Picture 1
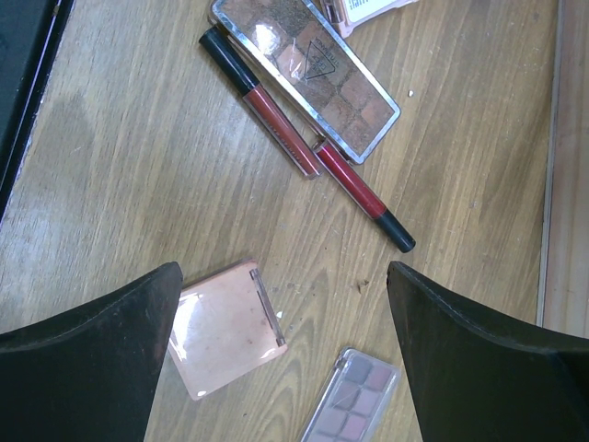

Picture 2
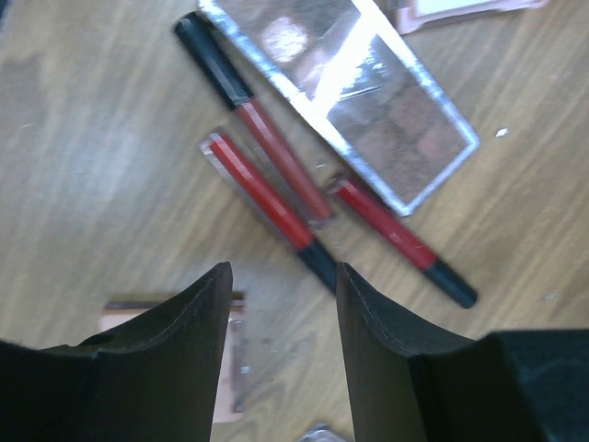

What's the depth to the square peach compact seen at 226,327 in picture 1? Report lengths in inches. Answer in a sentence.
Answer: That's 8.6 in.
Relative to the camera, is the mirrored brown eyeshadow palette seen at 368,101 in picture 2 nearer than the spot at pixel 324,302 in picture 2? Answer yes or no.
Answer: Yes.
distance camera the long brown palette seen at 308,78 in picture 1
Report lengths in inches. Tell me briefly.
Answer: Looks like 8.7 in.
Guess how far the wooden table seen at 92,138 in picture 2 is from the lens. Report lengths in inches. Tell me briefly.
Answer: Close to 6.0 in.
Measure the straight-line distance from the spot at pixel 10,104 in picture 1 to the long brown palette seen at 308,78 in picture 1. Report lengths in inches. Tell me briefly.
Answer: Approximately 6.3 in.
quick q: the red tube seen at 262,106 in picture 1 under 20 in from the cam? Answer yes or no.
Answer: Yes.
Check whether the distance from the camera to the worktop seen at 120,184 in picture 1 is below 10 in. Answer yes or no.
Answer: Yes.
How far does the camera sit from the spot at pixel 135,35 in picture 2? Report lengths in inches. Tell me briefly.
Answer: Approximately 5.7 in.
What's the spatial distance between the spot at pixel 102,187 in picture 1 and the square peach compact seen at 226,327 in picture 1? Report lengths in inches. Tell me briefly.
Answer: Roughly 4.2 in.
